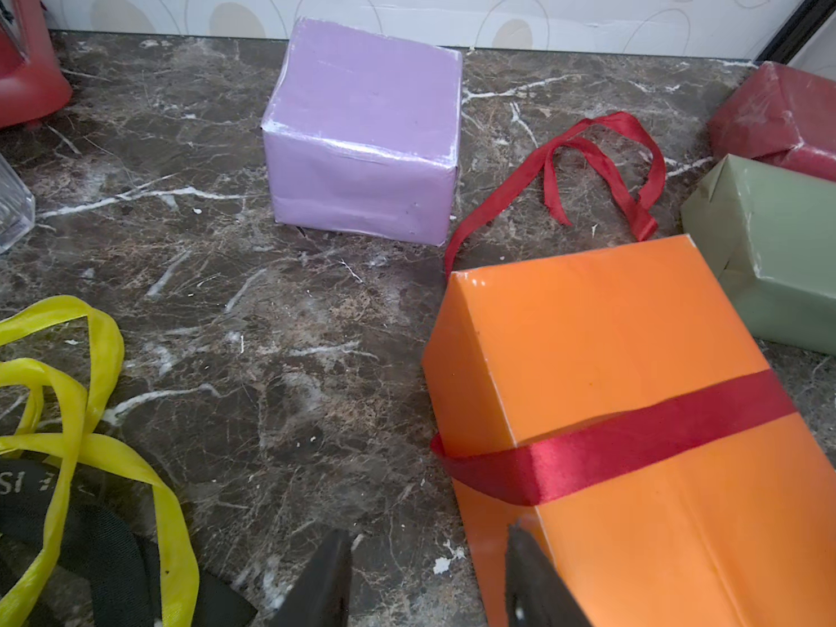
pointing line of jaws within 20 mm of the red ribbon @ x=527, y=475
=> nope
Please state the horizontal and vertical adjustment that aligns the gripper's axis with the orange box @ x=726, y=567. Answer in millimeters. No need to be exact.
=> right by 107, then down by 41
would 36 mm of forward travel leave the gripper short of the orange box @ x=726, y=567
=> nope
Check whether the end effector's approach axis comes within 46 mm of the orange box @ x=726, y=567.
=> nope
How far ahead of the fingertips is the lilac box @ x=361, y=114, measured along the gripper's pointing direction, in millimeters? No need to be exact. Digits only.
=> 233
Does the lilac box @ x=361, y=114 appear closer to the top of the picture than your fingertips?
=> yep
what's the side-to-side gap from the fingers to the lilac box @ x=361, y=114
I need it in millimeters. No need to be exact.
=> left by 44
